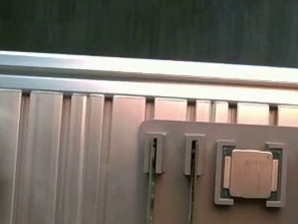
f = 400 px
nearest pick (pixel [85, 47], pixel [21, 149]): pixel [21, 149]
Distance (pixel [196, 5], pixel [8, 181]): 100.5 centimetres
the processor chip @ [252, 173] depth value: 34.8 centimetres
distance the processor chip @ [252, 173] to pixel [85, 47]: 99.3 centimetres
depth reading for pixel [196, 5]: 126.5 centimetres
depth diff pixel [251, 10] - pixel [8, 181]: 86.4 centimetres
